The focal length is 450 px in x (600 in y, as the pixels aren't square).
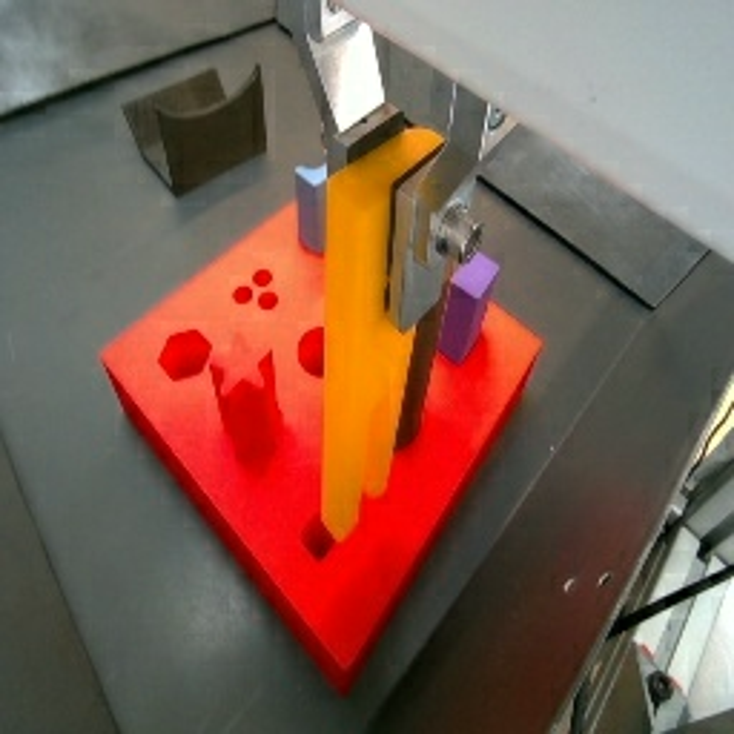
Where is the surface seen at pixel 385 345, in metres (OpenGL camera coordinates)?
(0.010, 0.006, -0.159)

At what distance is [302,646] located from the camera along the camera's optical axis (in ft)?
0.896

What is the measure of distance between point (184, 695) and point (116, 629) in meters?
0.055

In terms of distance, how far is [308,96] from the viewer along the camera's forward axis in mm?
605

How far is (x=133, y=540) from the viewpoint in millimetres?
299

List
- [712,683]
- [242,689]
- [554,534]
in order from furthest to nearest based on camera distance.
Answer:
[712,683]
[242,689]
[554,534]

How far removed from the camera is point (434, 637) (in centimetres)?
27.4

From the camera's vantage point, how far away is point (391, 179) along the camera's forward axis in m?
0.120

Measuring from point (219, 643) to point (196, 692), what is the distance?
0.073 ft

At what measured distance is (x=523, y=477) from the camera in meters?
0.339

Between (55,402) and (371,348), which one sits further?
(55,402)

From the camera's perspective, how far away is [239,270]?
0.358m

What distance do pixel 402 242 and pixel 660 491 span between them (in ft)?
0.464

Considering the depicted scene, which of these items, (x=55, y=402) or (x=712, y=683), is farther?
(x=55, y=402)

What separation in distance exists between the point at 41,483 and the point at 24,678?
4.50 inches

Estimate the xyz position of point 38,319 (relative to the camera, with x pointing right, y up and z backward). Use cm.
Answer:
(-27.9, 3.3, -38.7)

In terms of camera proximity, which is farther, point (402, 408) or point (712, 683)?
point (712, 683)

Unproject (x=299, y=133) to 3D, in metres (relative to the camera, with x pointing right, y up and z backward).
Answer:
(-0.073, 0.221, -0.556)

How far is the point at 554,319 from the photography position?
0.423 meters

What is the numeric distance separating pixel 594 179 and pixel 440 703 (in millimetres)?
433

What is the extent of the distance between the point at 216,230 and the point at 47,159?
0.223 meters

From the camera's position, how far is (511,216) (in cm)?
49.8

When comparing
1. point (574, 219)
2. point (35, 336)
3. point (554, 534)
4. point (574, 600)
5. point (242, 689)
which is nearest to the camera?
point (574, 600)
